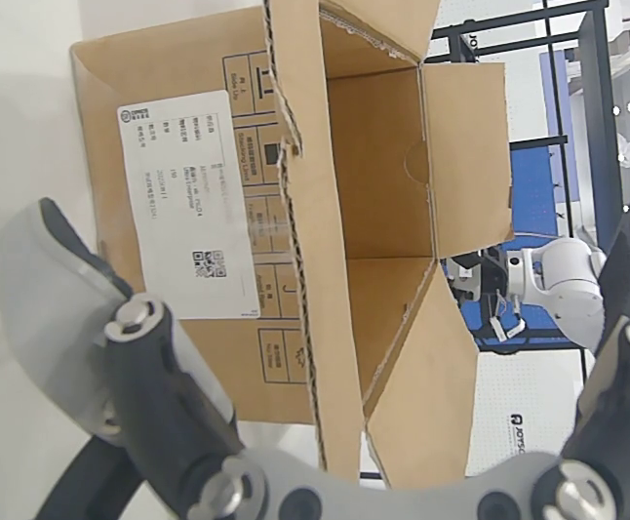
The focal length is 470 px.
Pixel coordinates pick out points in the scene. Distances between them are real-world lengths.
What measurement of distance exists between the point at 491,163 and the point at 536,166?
2844mm

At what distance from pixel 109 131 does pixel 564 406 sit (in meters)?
3.76

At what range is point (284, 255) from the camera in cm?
26.8

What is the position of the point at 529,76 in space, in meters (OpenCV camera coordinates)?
(1.420, -1.215, 2.812)

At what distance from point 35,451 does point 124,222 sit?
127 millimetres

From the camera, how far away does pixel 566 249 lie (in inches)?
24.53

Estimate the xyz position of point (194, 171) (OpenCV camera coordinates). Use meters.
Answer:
(-0.068, -0.051, 0.275)

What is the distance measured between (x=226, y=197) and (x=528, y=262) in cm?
50.5

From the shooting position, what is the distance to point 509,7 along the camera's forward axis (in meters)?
2.73

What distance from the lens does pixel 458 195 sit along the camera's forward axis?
0.47 metres

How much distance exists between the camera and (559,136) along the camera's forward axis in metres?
2.82

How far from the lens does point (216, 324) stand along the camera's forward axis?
0.968 feet

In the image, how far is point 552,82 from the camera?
2.77 meters

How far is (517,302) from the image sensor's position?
64.0cm

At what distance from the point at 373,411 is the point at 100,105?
240mm

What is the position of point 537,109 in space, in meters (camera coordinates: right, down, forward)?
(1.486, -0.993, 2.845)

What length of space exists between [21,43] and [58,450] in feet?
0.73

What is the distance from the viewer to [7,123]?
26.3 centimetres
